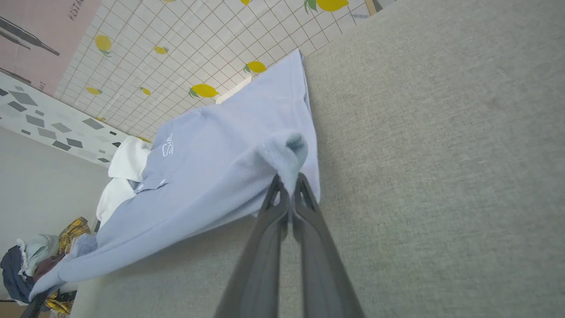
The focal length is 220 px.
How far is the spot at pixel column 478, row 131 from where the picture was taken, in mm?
131
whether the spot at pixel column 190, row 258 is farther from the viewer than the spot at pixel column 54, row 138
No
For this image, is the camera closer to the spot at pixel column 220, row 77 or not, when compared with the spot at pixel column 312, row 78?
No
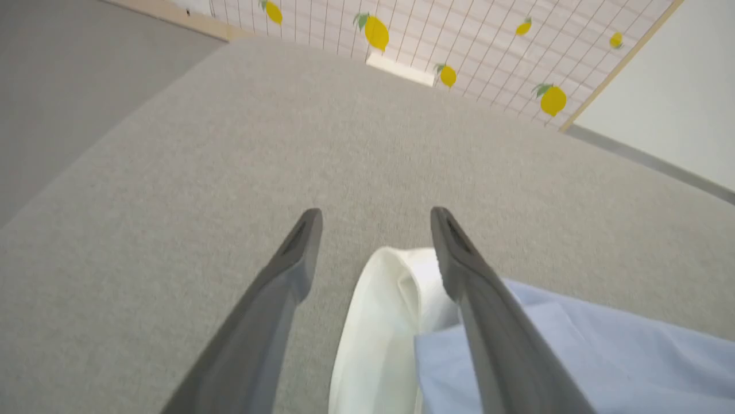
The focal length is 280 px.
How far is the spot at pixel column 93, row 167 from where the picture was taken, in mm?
243
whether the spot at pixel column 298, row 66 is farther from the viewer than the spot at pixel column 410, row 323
Yes
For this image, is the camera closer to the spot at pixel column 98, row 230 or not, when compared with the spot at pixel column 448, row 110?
Yes
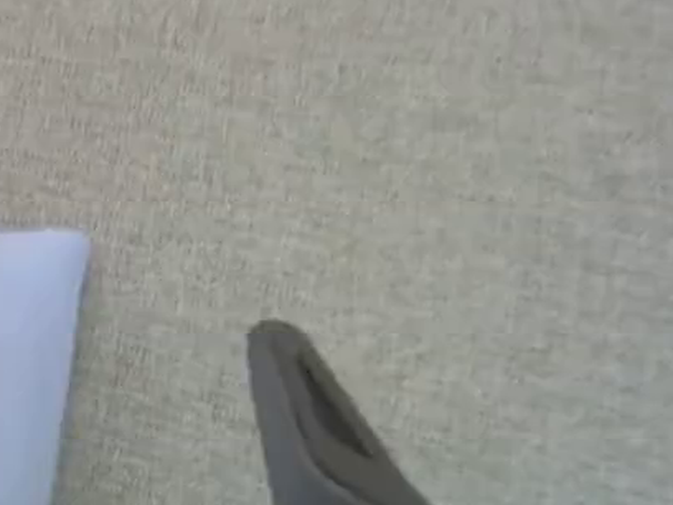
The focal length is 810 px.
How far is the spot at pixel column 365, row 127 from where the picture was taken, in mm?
172
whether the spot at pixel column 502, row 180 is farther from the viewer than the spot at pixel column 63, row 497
Yes
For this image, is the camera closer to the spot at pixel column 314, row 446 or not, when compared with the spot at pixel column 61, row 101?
Yes
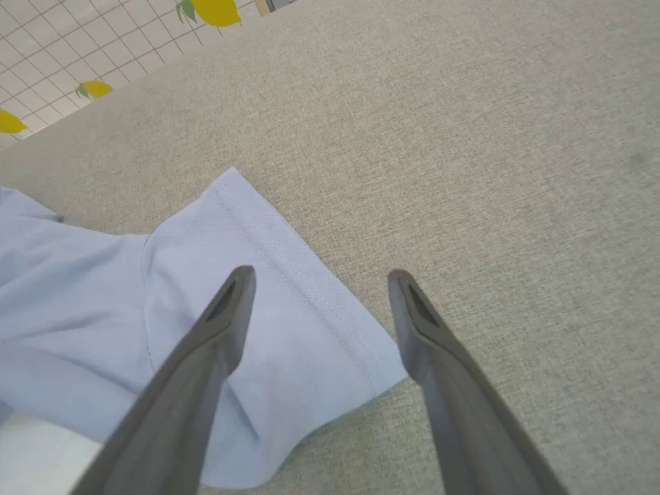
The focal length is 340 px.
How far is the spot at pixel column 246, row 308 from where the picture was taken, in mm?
95
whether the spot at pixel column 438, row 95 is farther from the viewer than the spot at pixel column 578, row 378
Yes
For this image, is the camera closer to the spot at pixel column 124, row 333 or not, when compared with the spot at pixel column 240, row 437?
No
